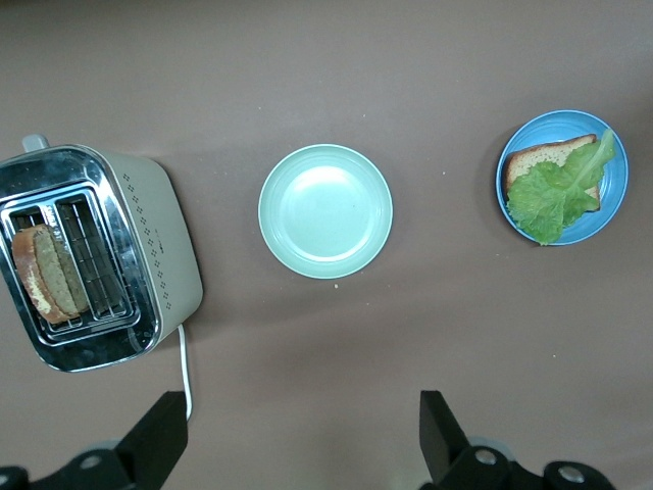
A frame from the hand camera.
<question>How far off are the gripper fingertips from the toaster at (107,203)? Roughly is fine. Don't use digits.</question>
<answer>Thirty-six centimetres</answer>
